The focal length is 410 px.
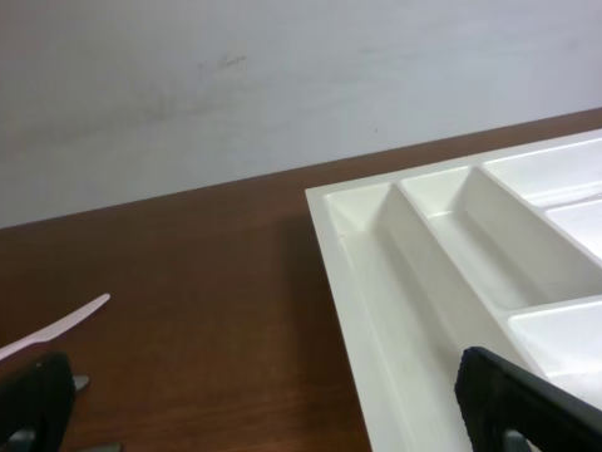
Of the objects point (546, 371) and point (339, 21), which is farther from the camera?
point (339, 21)

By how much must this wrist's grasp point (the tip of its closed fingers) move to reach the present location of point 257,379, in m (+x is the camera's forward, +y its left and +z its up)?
(0.202, 0.024, -0.079)

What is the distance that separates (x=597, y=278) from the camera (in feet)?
0.905

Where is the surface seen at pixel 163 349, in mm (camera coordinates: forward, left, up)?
(338, 117, -105)

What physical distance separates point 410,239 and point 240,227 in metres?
0.209

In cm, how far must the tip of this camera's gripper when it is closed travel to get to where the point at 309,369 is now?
21.6

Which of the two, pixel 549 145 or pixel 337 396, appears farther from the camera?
pixel 549 145

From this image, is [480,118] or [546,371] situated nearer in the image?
[546,371]

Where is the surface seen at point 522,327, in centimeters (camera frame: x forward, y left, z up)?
(25.3, -13.2, -6.0)

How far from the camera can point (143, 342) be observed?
349 millimetres

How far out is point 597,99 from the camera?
1.992 ft

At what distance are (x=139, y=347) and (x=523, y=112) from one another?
1.945 ft

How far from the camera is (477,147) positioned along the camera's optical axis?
1.879 feet

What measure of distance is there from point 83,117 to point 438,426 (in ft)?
1.863

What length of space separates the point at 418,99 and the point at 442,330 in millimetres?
381

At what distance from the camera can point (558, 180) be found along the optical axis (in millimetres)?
436

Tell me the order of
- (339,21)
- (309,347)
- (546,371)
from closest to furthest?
(546,371)
(309,347)
(339,21)

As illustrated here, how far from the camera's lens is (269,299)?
14.66 inches

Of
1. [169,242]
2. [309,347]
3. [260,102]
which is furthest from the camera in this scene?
[260,102]

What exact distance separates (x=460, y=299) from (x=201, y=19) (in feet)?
1.490

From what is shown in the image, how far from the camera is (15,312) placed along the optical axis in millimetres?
421

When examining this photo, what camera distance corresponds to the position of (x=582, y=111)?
2.002ft

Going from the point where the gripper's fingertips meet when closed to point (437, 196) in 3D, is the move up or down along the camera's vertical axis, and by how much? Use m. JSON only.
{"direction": "up", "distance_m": 0.064}

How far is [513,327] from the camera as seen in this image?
0.821ft

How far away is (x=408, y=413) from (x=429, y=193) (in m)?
0.236

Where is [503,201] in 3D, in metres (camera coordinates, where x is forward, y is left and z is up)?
(0.374, -0.178, 0.022)

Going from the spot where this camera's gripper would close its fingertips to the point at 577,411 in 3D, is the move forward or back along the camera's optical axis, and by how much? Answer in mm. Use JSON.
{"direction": "back", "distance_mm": 28}
